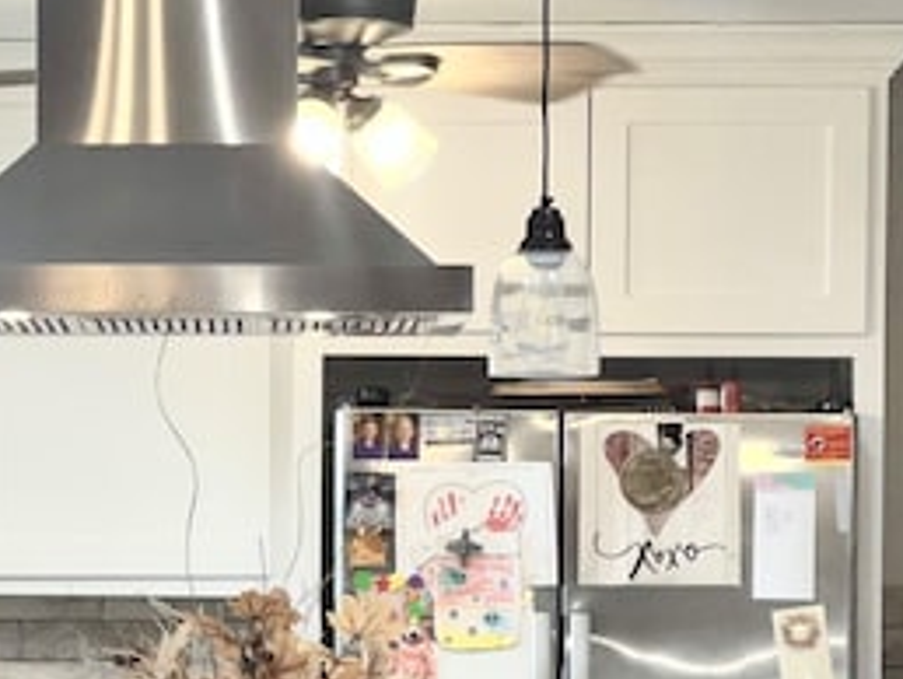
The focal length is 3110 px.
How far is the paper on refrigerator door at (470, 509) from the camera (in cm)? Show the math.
Edge pixels: (393, 523), (556, 523)
Actual size ~ 28.6 cm
Apparent size = 556 - 393 = 163 px
Depth = focal length * actual size / apparent size = 3110 * 28.6 / 163 = 545.7 cm
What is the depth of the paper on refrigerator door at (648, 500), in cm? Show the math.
Edge pixels: (658, 418), (658, 585)
Actual size ~ 29.1 cm
Apparent size = 585 - 418 = 167 px
Depth = focal length * actual size / apparent size = 3110 * 29.1 / 167 = 541.9 cm
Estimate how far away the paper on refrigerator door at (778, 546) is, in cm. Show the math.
Edge pixels: (782, 474), (782, 603)
Actual size ~ 22.5 cm
Apparent size = 603 - 474 = 129 px
Depth = focal length * actual size / apparent size = 3110 * 22.5 / 129 = 542.4 cm
